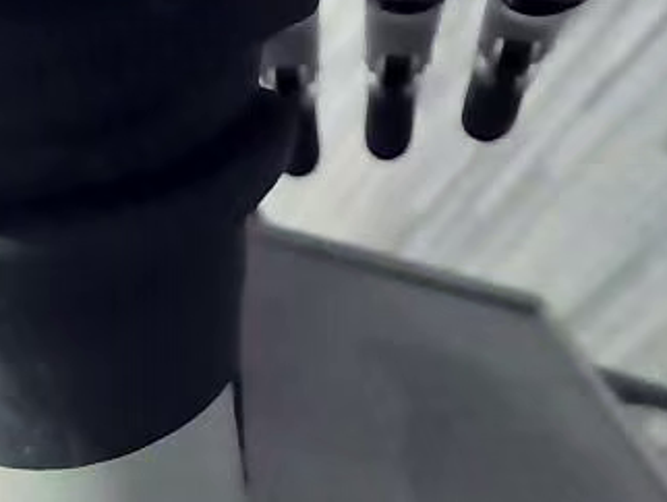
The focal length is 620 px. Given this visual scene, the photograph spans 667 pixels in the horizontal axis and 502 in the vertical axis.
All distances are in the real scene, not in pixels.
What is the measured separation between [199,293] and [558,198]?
2.641 feet

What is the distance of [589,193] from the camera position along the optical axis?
776 mm

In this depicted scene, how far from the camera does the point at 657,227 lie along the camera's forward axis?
700 millimetres

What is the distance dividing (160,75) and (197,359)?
1.39 inches

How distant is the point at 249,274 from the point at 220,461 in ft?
0.879

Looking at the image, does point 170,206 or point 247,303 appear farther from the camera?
point 247,303

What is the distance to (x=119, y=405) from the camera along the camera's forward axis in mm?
70

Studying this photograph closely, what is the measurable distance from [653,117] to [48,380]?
78.6 centimetres

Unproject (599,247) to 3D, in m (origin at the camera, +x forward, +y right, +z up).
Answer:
(0.754, 0.319, 0.003)

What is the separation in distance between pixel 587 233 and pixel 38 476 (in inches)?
30.61

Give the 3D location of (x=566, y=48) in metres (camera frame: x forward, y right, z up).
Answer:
(0.839, 0.315, 0.272)

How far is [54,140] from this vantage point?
52mm

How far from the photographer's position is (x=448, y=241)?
96.1 centimetres

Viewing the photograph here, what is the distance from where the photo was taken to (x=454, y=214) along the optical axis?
0.958 metres

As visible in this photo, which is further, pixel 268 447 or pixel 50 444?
pixel 268 447

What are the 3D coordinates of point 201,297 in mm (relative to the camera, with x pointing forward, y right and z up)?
(70, -14, -5)

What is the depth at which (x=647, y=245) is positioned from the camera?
707 mm

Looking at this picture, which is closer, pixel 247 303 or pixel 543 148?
pixel 247 303

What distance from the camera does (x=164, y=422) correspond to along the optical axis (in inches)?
2.88

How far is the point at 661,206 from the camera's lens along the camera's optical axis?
0.699m

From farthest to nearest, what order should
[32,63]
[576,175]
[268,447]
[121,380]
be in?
[576,175]
[268,447]
[121,380]
[32,63]

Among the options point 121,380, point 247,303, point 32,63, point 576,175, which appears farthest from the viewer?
point 576,175

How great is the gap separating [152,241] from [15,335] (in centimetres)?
1.7
